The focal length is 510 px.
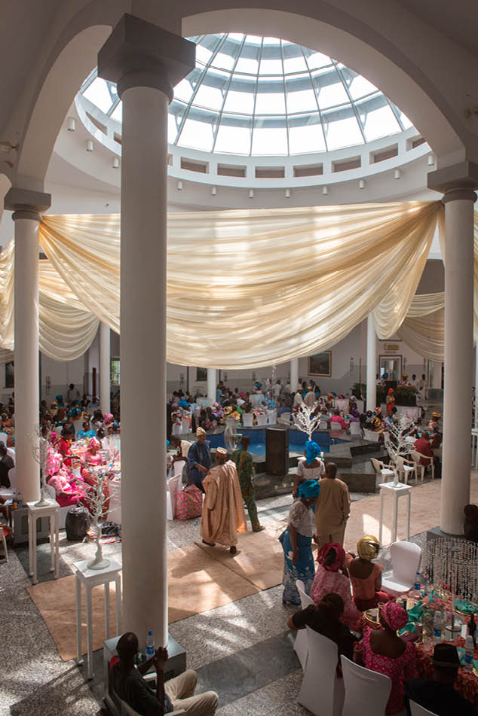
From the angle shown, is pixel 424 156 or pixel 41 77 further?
pixel 424 156

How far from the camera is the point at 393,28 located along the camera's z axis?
4.04 meters

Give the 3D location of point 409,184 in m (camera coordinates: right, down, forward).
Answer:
(4.55, -4.66, 13.52)

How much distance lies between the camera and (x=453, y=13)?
13.4 feet

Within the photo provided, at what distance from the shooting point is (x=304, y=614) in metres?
3.39

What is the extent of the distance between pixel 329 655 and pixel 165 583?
114cm

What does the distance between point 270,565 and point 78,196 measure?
32.2 ft

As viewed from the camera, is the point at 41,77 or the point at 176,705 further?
the point at 41,77

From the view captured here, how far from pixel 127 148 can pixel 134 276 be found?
31.9 inches

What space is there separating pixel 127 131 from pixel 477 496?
8.25 metres

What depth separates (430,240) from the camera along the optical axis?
4.77m

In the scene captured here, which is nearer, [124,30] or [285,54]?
[124,30]

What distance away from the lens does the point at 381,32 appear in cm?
397

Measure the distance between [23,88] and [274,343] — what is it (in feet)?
12.5

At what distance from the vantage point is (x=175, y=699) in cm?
296

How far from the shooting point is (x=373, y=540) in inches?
155

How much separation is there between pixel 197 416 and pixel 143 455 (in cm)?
1078

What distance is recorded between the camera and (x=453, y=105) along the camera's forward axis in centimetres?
445

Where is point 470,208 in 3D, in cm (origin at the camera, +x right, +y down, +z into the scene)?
(214, -139, 468)

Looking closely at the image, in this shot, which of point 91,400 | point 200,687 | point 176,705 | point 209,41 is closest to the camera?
point 176,705

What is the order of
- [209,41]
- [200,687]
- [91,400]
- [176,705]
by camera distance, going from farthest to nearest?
1. [91,400]
2. [209,41]
3. [200,687]
4. [176,705]

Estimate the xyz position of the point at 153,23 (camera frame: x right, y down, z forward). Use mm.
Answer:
(-534, -2089, 3156)

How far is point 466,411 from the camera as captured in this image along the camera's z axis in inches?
187
